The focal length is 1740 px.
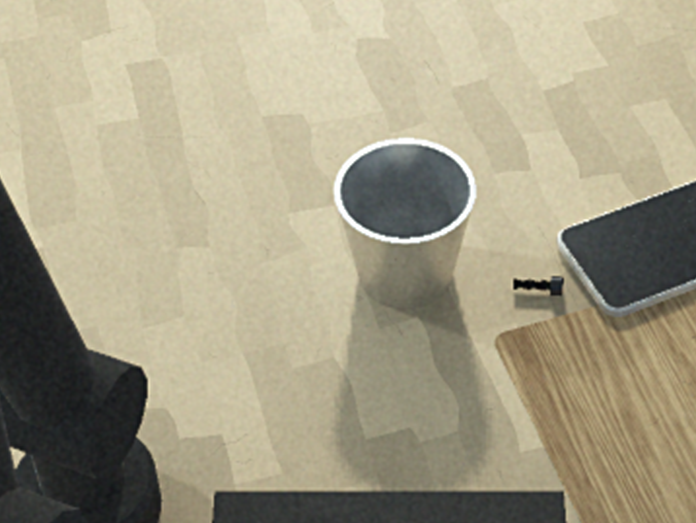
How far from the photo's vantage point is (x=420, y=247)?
3.432 feet

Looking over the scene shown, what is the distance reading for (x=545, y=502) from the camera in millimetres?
957

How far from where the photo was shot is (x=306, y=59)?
1262mm

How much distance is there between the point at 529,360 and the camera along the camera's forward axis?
107.8cm

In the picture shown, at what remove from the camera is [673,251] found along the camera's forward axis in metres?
1.121

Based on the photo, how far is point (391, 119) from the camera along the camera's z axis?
1.219 meters

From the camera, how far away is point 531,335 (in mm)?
1091

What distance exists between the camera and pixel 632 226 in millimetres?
1136
